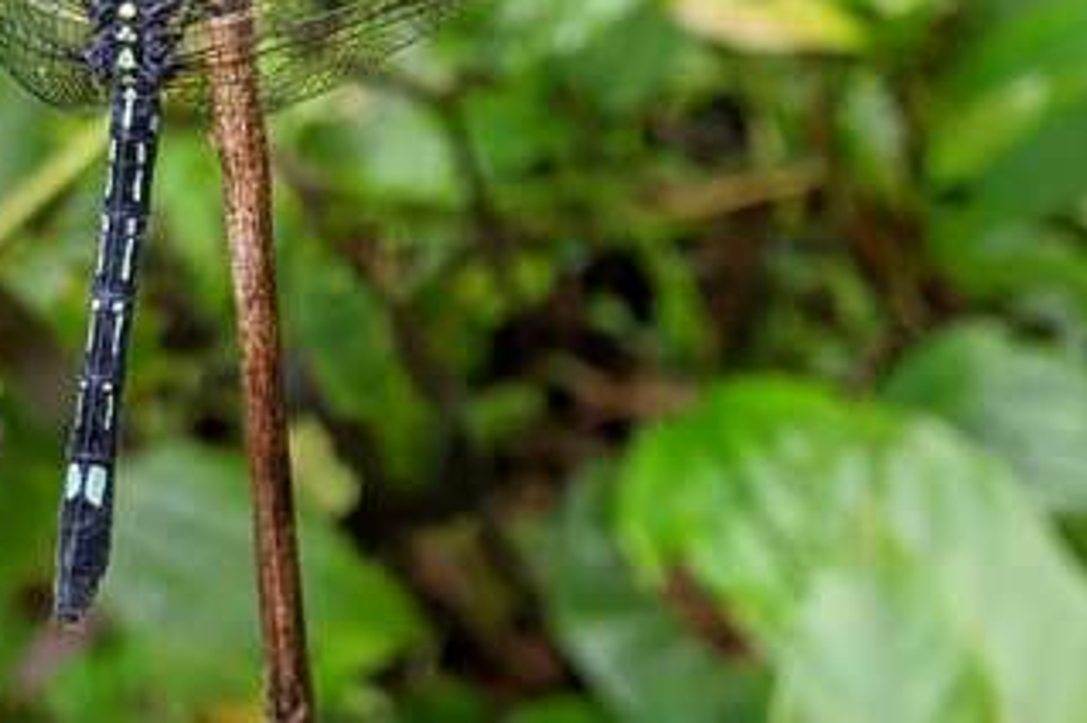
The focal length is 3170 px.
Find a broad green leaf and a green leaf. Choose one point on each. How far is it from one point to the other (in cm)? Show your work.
Broad green leaf: at (1047, 421), depth ≈ 35.1 cm
Green leaf: at (212, 574), depth ≈ 33.2 cm
Gap across the image ≈ 9.3 cm
Depth gap = 35.1 - 33.2 = 1.9 cm
Total distance = sqrt(gap across the image^2 + depth gap^2) = sqrt(9.3^2 + 1.9^2) = 9.5 cm
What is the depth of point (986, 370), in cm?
35.3
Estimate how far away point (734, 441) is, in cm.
33.5
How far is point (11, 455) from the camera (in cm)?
31.2
